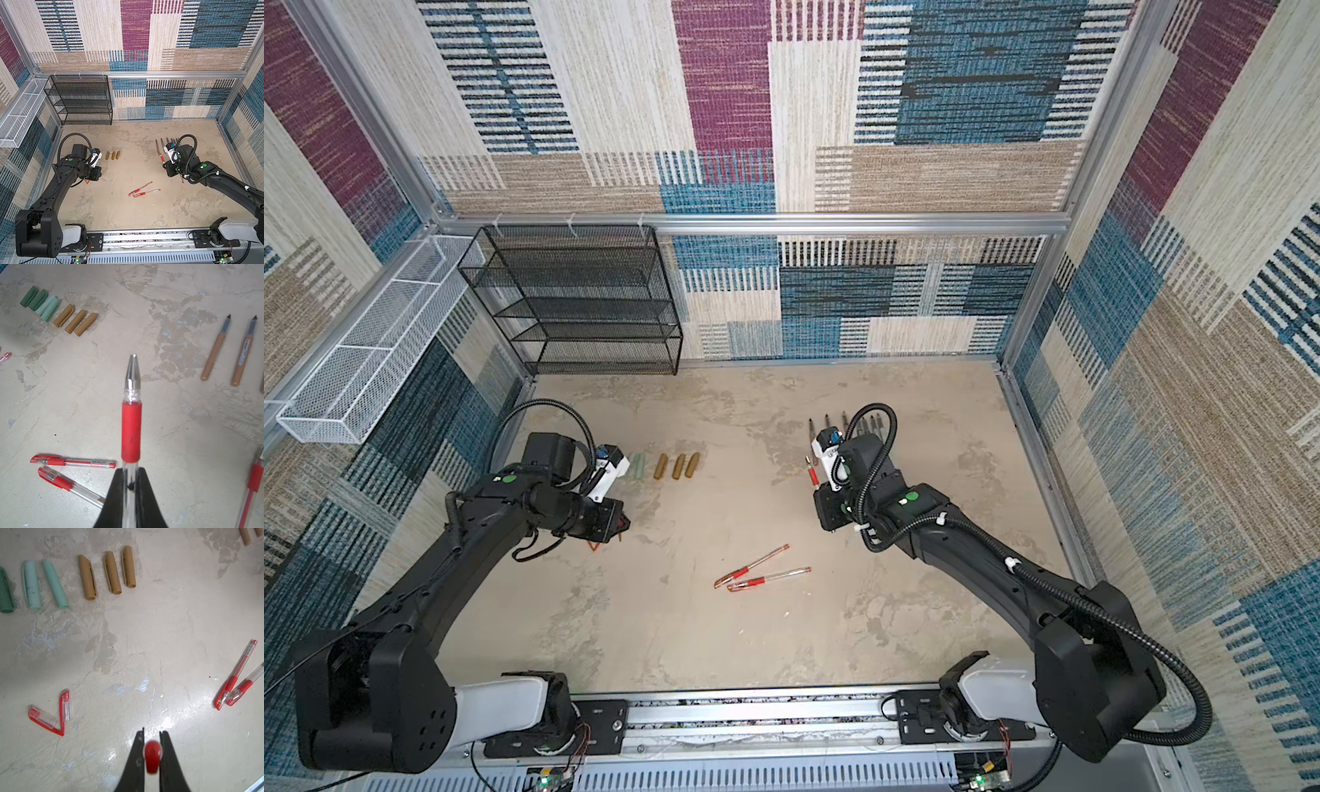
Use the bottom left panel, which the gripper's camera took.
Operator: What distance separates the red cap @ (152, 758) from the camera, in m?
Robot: 0.071 m
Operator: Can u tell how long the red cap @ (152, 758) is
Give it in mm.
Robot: 17 mm
